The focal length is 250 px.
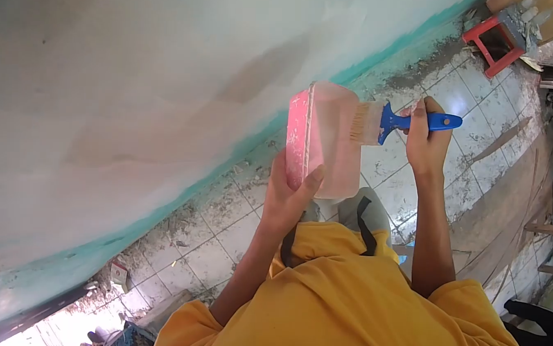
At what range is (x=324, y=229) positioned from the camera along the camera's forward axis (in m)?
0.552

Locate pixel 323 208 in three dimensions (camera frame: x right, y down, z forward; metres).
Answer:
(0.251, 0.192, 1.324)

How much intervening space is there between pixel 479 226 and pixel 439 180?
1.394m

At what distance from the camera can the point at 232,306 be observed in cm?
35.3

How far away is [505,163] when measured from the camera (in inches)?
44.57

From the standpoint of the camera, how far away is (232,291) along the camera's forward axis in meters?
0.365

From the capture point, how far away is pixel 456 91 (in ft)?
3.859

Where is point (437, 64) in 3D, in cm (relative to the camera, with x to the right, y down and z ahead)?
(96.5, -65.3, 119.2)

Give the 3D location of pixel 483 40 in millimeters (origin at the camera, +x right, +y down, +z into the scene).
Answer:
(1426, -911, 1119)

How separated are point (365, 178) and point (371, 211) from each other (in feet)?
2.332

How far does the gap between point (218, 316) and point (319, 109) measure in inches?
15.86

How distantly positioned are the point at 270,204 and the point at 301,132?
4.74 inches

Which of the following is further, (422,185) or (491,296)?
(491,296)

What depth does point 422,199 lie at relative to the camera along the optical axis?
33.1 cm

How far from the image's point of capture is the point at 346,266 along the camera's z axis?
1.106 ft

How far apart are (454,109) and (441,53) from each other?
361mm

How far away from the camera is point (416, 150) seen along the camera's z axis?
29.9cm

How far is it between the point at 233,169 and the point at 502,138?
1742mm

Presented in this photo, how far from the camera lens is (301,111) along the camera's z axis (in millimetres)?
389
